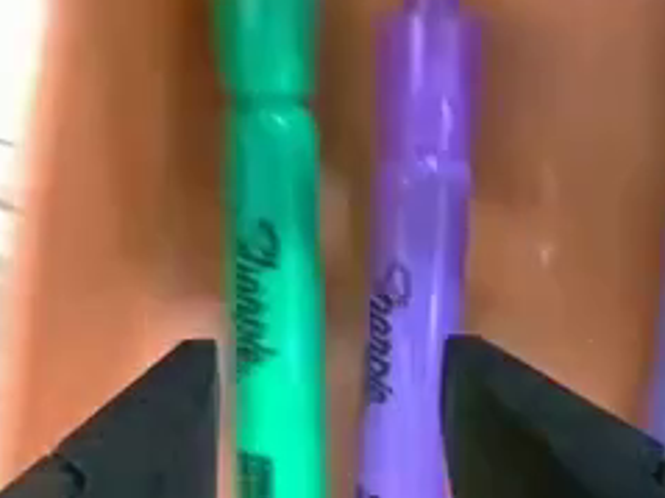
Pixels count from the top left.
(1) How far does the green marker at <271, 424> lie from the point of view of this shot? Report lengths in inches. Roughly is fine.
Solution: 6 in.
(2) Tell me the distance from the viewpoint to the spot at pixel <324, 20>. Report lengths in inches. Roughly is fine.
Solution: Close to 6 in.
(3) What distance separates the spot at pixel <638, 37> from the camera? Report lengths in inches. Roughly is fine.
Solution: The camera is 6 in from the spot at pixel <638, 37>.
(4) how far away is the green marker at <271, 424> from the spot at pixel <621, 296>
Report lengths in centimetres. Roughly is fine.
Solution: They're about 7 cm apart.
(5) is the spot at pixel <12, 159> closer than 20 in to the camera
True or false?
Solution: true
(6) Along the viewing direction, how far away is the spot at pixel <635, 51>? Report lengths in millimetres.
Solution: I'd estimate 159 mm.
